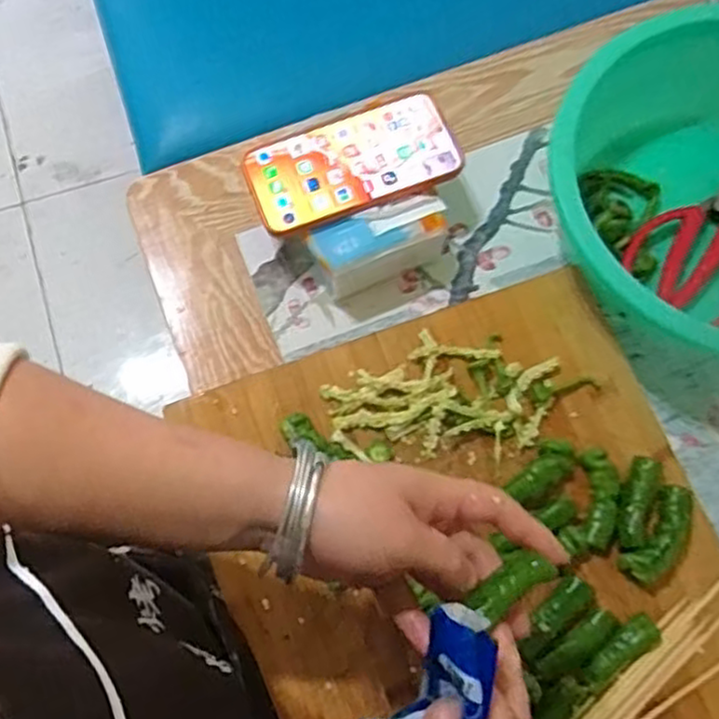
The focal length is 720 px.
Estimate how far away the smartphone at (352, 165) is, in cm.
55.8
